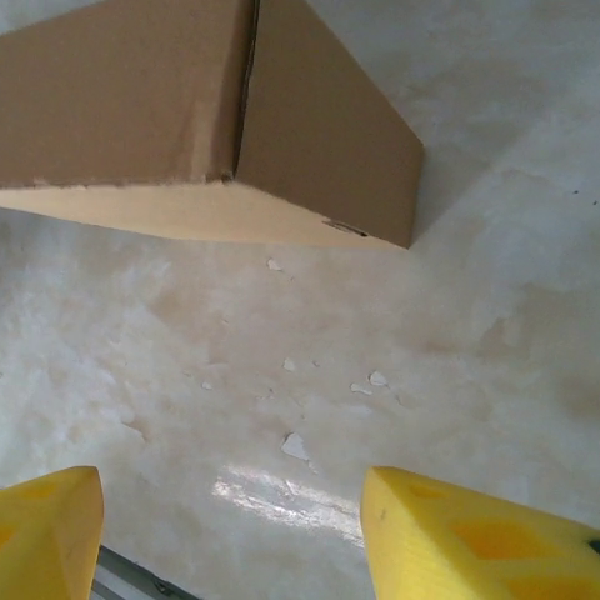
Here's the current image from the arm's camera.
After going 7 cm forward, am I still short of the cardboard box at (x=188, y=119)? no
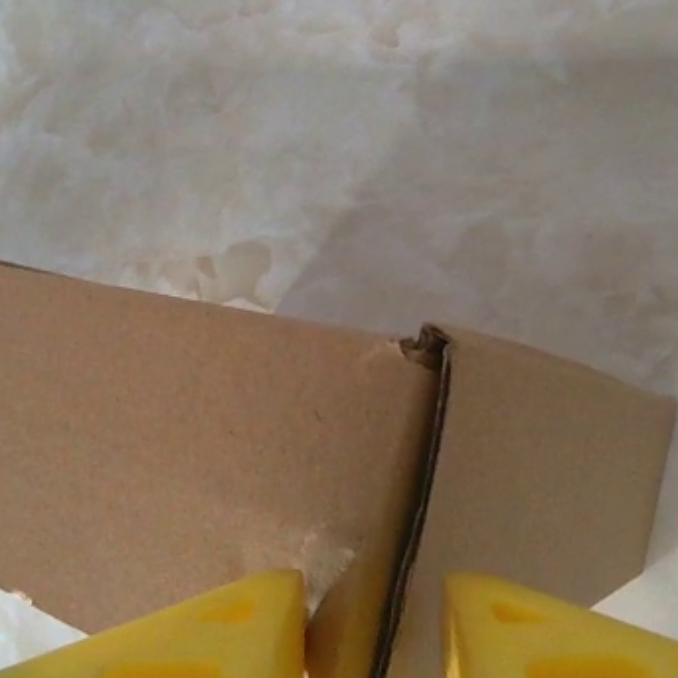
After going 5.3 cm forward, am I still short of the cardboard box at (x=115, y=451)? no
